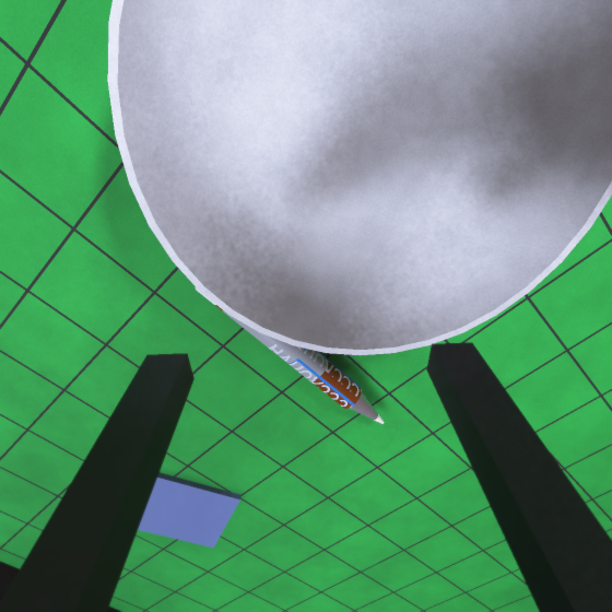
In the depth comparison of the tile at (188, 510) and the marker at (318, 373), the closer one is the marker.
Seen from the camera, the bowl at (364, 155) lies at a depth of 6.3 inches.
The distance between the lens and point (252, 605) is 13.8 inches.
The range from the camera to point (269, 56) is 5.6 inches.
Judging by eye, point (430, 96) is 5.9 inches from the camera.
Comparing point (373, 575) with point (145, 383), the nearer to the camera is point (145, 383).
Taking depth into account, point (430, 96) and the marker at (318, 373) are 5.8 inches apart.
The range offset of point (589, 463) beyond point (258, 45) is 4.8 inches.
